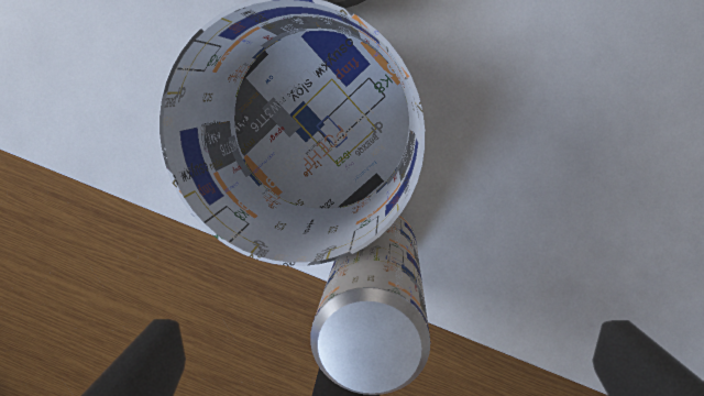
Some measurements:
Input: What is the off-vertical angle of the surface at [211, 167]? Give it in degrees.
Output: 1
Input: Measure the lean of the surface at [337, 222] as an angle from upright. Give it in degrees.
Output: 2
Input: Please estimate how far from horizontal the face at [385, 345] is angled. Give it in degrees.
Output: 0
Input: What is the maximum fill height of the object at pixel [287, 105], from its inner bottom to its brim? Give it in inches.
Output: 3.6
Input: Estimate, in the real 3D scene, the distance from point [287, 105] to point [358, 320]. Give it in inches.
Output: 6.4
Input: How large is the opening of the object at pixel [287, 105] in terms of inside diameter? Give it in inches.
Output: 4.8
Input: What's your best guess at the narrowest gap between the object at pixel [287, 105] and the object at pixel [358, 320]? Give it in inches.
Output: 0.2
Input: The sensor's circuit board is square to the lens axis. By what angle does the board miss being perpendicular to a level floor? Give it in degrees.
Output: 75
